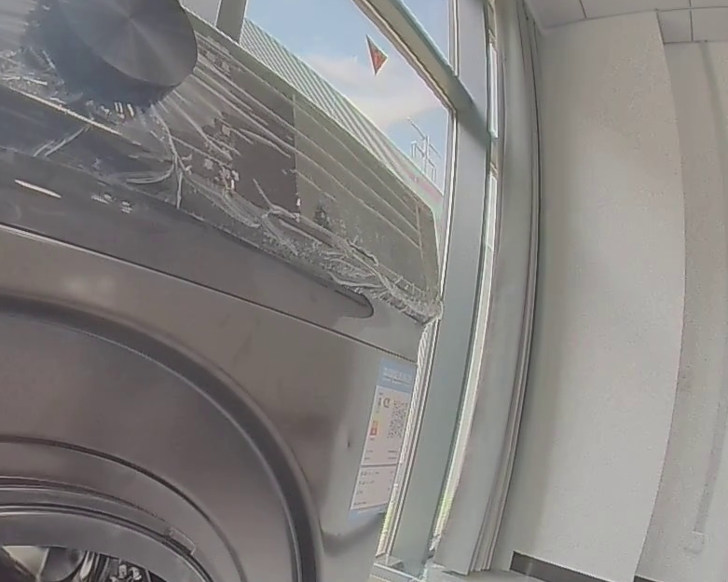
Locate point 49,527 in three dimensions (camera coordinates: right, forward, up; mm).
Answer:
(-109, 136, -87)

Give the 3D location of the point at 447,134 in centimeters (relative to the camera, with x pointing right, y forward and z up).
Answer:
(38.5, 219.8, 67.3)

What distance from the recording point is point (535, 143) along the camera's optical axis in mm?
2391

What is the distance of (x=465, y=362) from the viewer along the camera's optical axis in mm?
2050

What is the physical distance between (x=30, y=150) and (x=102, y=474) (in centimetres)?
12.8

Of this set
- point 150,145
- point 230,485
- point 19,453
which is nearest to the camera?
point 19,453

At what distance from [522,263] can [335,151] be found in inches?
81.09

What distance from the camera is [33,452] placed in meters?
0.138

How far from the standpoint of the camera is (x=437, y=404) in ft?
6.596

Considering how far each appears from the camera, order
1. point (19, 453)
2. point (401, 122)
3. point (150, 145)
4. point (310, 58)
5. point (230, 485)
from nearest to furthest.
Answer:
point (19, 453) → point (150, 145) → point (230, 485) → point (310, 58) → point (401, 122)

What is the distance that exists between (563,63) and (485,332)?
1.514 m

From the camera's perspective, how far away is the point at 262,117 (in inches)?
9.29

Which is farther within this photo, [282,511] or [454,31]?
[454,31]

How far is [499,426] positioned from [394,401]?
184.8 cm

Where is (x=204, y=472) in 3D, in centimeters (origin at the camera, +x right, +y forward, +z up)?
(-7.2, 21.2, -8.7)

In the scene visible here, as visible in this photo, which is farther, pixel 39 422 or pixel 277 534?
pixel 277 534

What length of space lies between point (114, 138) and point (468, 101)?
2272 mm

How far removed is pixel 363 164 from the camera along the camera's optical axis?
0.325 metres

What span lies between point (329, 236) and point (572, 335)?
86.69 inches

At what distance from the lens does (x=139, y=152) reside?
0.542ft

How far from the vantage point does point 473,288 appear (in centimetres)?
210.5

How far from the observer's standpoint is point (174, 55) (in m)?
0.169

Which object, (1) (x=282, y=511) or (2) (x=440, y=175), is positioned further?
(2) (x=440, y=175)
